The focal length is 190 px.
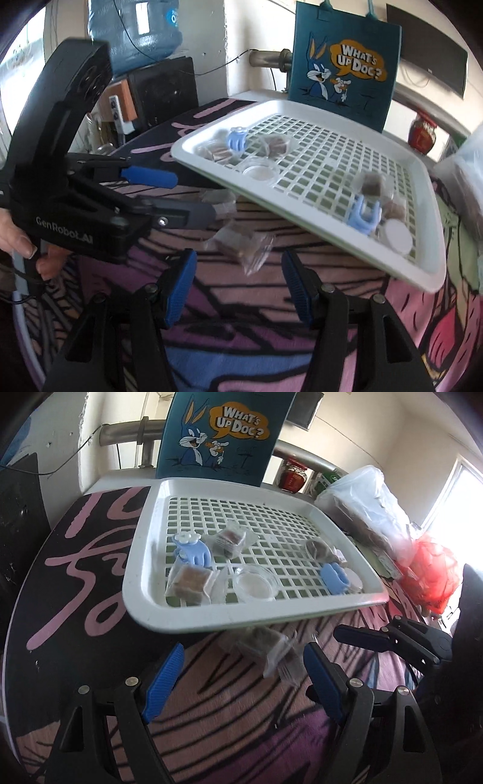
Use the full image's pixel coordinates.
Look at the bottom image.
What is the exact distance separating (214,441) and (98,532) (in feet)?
1.01

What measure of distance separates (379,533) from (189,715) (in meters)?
0.52

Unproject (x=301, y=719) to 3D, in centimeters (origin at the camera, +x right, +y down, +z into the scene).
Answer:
(4.5, 9.7, 11.4)

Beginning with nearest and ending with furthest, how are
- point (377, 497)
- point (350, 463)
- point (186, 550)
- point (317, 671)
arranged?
point (317, 671) < point (186, 550) < point (377, 497) < point (350, 463)

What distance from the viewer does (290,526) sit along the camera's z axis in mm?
279

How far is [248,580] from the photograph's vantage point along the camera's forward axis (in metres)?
0.17

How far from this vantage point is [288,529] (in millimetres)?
270

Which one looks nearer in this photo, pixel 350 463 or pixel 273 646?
pixel 273 646

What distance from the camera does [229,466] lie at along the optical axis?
0.35 meters

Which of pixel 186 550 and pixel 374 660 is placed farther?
pixel 374 660

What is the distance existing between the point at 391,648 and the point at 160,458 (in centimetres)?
47.4

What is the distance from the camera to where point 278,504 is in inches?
12.38

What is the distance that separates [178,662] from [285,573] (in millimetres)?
141

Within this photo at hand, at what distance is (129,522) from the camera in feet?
0.63

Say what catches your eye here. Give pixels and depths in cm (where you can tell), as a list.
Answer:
- round clear dish [256, 584]
- white plastic tray [211, 615]: 10.9 cm
- soft patterned blanket [229, 717]: 10.4 cm

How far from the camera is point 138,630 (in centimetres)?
12.3

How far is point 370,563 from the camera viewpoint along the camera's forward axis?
0.33 meters

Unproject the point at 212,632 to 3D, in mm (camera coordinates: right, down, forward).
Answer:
(-24, 30, 141)
